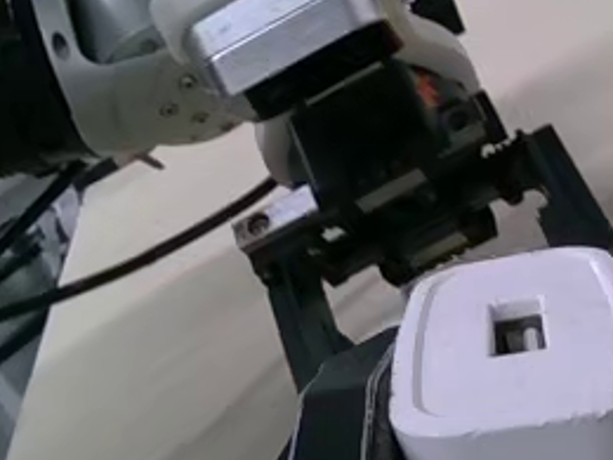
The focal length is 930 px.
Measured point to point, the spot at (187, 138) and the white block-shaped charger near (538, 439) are 25.5 centimeters apart.
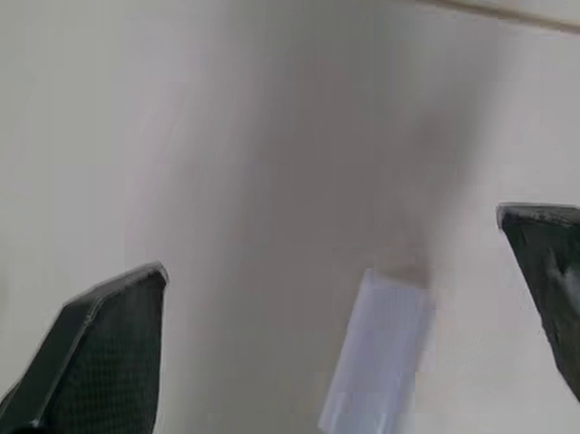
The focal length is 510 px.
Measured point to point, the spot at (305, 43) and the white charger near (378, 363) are 10.8 centimeters apart.
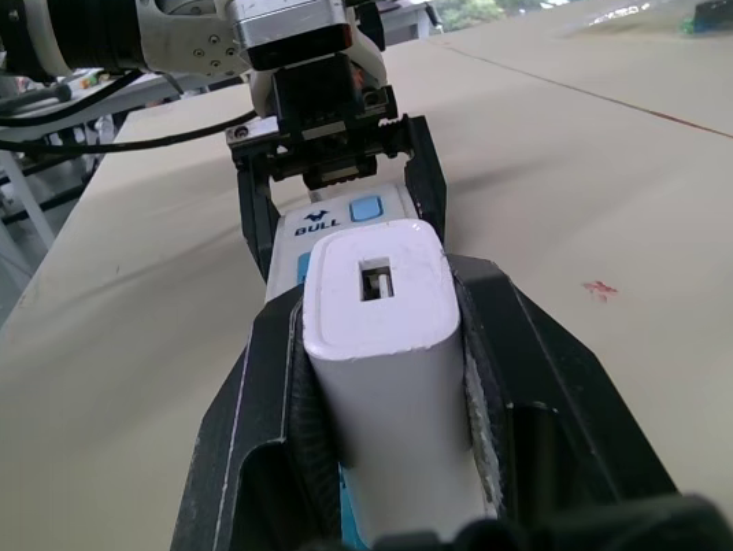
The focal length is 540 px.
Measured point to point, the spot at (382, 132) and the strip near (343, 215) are 4.8 centimeters apart.
